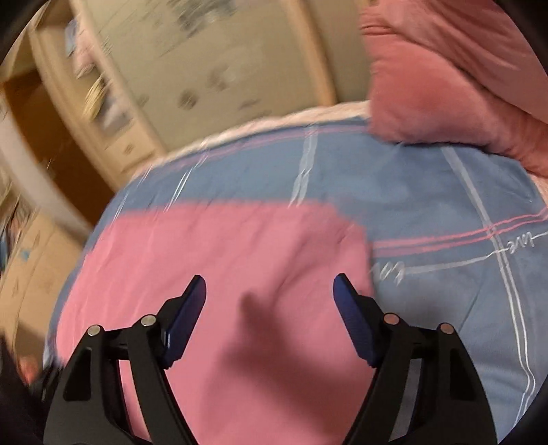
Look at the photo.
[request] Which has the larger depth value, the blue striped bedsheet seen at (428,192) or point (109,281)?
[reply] The blue striped bedsheet seen at (428,192)
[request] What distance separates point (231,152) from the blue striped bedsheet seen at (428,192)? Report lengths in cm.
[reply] Approx. 44.1 cm
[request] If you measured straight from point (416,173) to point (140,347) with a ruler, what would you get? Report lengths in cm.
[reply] Approx. 38.3 cm
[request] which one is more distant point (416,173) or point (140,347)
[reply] Point (416,173)
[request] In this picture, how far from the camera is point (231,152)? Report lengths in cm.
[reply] Approx. 50.5 cm
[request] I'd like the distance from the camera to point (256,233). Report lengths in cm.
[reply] Approx. 18.1 cm
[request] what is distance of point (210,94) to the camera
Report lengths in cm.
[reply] Approx. 64.1 cm
